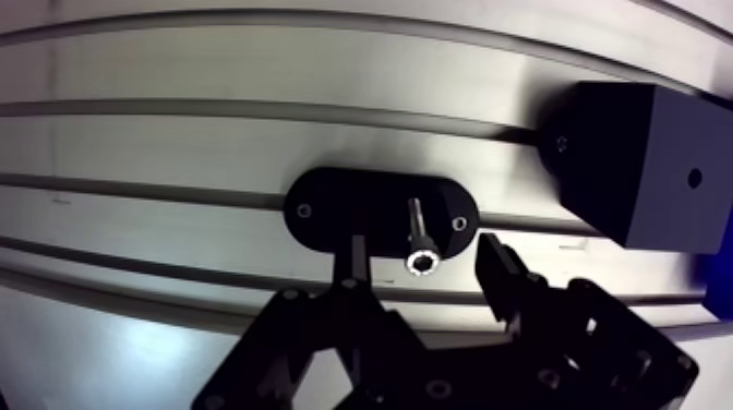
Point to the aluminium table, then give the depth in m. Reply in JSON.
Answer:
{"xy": [164, 142], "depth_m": 0.217}

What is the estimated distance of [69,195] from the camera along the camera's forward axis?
0.742ft

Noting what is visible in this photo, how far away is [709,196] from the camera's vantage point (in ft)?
0.489

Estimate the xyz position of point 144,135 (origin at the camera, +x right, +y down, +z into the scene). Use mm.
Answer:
(-118, -42, 216)

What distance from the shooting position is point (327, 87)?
0.208 m

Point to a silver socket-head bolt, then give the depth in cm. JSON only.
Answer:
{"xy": [418, 231], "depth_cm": 18.6}

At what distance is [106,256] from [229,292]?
3.55 inches

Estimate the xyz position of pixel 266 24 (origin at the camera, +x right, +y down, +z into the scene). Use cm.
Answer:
(-4.4, -9.8, 20.3)

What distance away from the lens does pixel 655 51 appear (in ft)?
0.638

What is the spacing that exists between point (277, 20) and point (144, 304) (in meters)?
0.192

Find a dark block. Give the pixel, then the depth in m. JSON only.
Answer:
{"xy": [644, 153], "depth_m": 0.145}

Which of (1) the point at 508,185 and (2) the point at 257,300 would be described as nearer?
(1) the point at 508,185

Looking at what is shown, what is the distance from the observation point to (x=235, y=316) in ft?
0.803

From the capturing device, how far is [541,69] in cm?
20.3

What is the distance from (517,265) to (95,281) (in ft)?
0.842

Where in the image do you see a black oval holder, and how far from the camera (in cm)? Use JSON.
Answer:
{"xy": [326, 207], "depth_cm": 21.6}

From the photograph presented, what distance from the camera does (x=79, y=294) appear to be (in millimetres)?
240

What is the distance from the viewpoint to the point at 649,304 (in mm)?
246

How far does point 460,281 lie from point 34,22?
31.8cm

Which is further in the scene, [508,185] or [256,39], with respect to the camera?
[508,185]

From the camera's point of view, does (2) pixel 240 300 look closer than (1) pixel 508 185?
No
